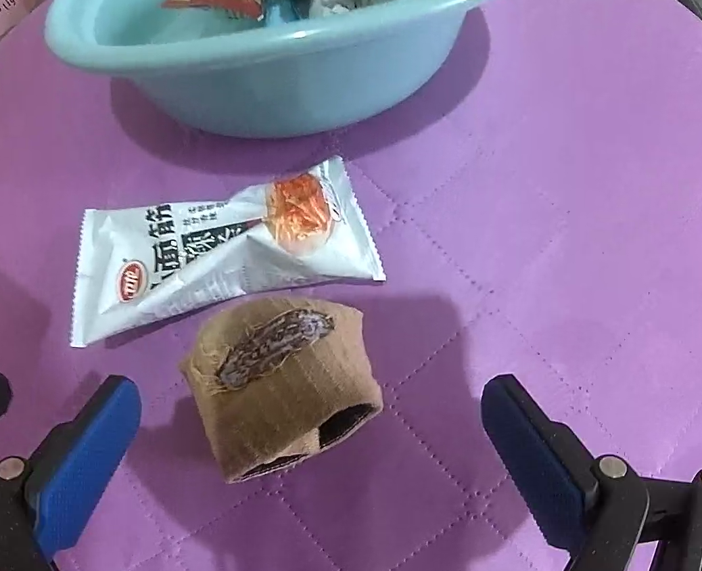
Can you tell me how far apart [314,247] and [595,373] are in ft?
0.433

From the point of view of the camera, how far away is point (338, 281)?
0.180m

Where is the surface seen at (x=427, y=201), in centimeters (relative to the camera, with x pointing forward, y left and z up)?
(19.3, -3.7, 3.9)

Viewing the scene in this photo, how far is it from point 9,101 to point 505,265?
0.405 m

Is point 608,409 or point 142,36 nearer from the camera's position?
point 608,409

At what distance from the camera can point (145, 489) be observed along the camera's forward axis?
0.502 ft

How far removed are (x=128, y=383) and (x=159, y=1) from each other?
0.273 m

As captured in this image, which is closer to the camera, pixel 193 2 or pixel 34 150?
pixel 193 2

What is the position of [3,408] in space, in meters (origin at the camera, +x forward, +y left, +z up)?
(0.103, 0.119, -0.046)

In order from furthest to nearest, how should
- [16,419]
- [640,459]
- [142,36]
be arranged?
[142,36]
[16,419]
[640,459]

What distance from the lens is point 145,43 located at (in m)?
0.218

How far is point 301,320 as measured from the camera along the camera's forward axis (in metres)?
0.145

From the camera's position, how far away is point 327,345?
13.9 centimetres

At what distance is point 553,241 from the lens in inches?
7.06

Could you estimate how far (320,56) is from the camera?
13.3cm

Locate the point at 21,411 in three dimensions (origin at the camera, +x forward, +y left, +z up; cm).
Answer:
(16.5, 17.5, -7.3)

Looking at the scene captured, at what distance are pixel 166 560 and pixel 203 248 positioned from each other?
0.143 metres

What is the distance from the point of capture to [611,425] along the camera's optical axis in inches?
5.76

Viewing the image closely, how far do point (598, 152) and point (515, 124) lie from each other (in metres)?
0.051

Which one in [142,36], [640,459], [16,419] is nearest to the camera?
[640,459]

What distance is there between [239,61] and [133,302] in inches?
4.10

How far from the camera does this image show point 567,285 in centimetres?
17.1
